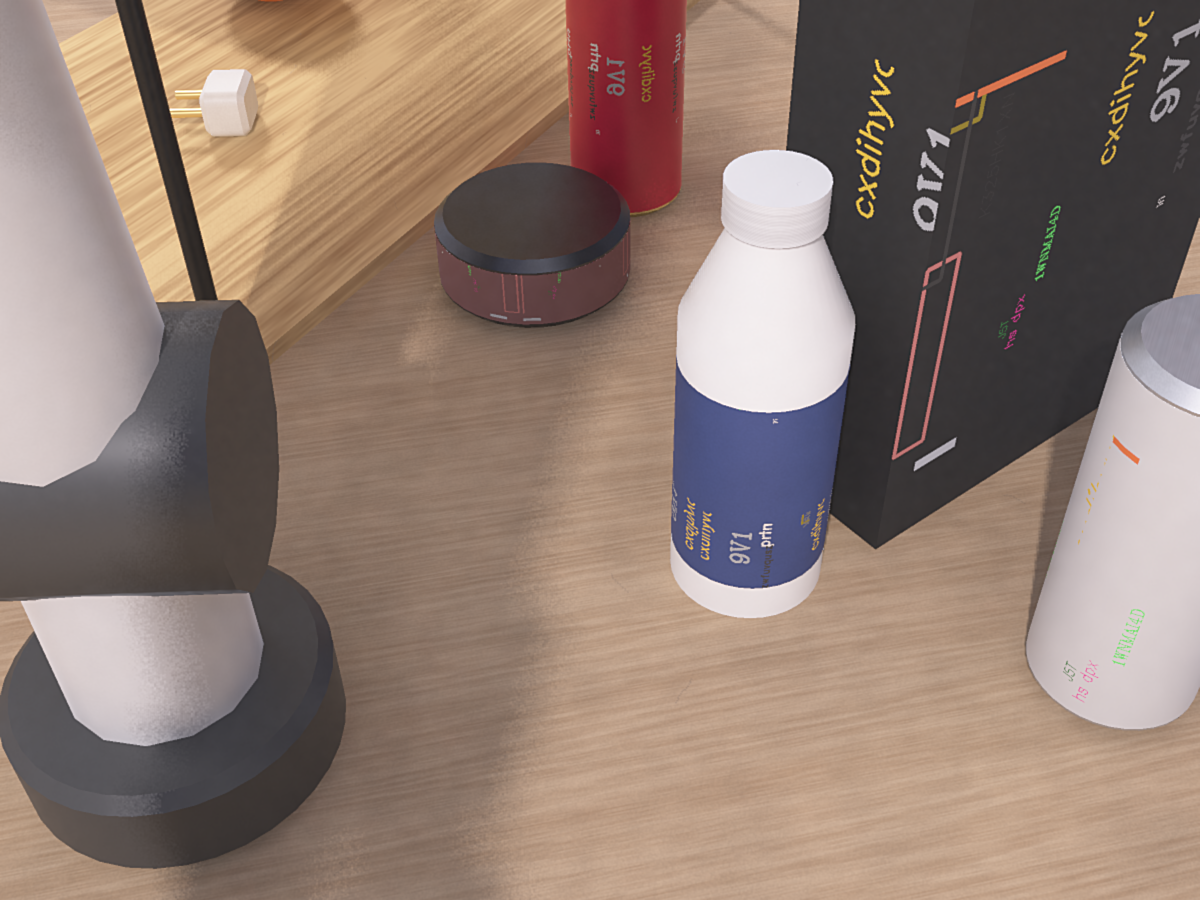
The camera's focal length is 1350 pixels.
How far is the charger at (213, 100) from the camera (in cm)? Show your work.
True size ≈ 3.3 cm
Edges: (212, 71), (215, 136)
Size in pixels = √((215 - 212)² + (136 - 71)²) = 65 px
Distance = focal length × true size / size in pixels = 1350 × 3.3 / 65 = 68.5 cm
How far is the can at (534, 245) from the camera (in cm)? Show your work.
True size ≈ 8.2 cm
Edges: (436, 245), (629, 245)
Size in pixels = 629 - 436 = 193 px
Distance = focal length × true size / size in pixels = 1350 × 8.2 / 193 = 57.4 cm
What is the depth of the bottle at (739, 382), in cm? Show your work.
True size ≈ 5.1 cm
Edges: (675, 380), (846, 387)
Size in pixels = √((846 - 675)² + (387 - 380)²) = 171 px
Distance = focal length × true size / size in pixels = 1350 × 5.1 / 171 = 40.3 cm
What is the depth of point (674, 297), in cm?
59.2
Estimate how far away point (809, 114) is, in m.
0.41
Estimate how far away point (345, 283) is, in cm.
58.9
